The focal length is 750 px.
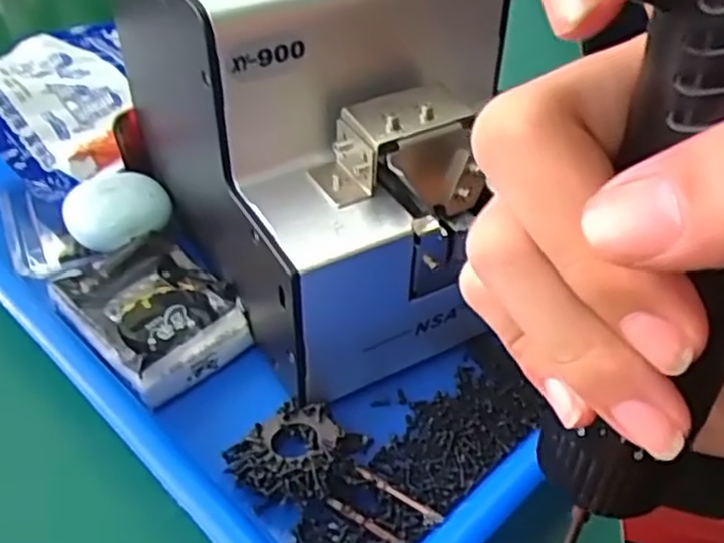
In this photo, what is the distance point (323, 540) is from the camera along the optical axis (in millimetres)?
262

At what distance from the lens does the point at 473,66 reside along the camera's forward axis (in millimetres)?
304

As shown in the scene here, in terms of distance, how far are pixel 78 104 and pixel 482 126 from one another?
31.9 cm

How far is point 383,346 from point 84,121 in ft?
0.726

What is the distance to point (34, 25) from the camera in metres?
1.154

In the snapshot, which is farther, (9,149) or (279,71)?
(9,149)

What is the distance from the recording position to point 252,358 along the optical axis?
320 mm

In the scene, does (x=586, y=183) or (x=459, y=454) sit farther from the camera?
(x=459, y=454)

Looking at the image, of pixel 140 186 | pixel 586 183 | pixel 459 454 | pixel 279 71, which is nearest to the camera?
pixel 586 183

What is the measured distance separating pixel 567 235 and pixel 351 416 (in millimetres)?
177

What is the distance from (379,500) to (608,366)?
0.144 metres

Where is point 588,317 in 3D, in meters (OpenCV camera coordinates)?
(0.044, 0.009, 0.148)

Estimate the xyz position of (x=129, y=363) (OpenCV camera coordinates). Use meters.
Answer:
(-0.091, 0.036, 0.293)

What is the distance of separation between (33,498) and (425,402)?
9.49 inches

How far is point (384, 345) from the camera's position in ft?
0.968

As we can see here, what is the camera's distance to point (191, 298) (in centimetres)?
31.7

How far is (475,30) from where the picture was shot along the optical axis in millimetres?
296

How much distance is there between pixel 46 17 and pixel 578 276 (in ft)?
3.966

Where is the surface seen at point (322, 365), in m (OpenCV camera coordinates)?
(-0.015, 0.035, 0.282)

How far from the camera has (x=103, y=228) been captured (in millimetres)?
344

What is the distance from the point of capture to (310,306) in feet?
0.843

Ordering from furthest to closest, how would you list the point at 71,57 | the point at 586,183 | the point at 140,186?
the point at 71,57, the point at 140,186, the point at 586,183
